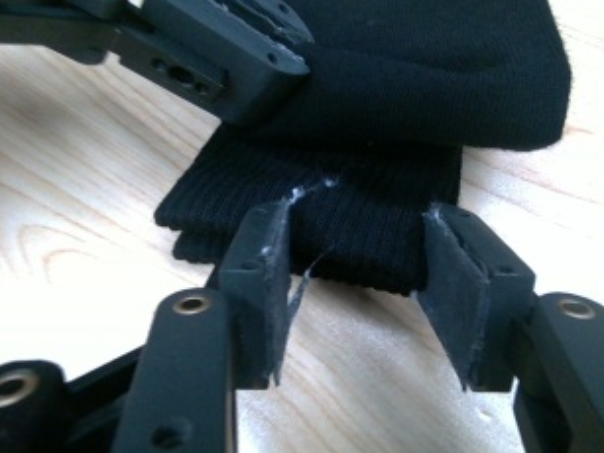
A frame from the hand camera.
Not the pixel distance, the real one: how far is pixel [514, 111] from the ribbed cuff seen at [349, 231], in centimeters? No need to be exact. 5 cm.
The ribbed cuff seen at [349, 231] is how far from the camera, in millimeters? 95 mm.
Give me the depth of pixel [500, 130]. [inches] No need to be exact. 4 in.
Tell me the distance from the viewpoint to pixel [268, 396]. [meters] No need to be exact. 0.11 m.
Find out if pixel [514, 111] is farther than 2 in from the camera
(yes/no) Yes.
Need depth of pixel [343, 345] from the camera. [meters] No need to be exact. 0.11 m.
